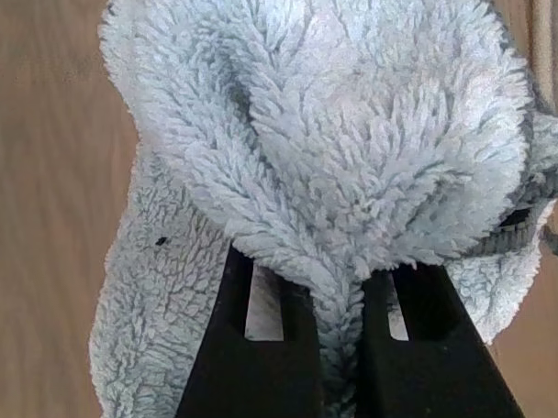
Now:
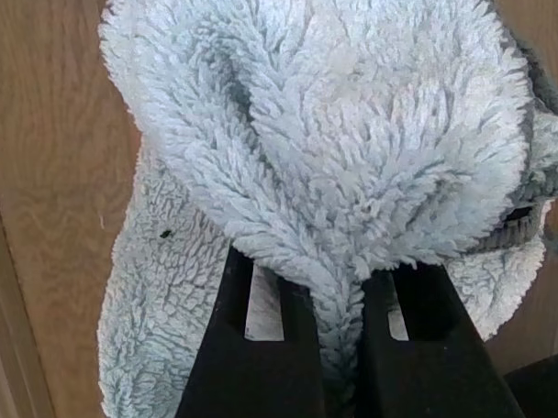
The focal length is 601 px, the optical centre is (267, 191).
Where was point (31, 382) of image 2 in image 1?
out of view
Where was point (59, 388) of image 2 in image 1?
out of view
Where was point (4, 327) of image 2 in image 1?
out of view
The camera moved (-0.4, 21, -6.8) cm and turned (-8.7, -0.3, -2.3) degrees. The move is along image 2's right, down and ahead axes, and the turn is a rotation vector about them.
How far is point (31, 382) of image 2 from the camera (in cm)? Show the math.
In image 1: out of view, so can't triangulate
Estimated depth ≈ 56.7 cm
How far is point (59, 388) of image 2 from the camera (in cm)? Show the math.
In image 1: out of view, so can't triangulate
Estimated depth ≈ 60.1 cm
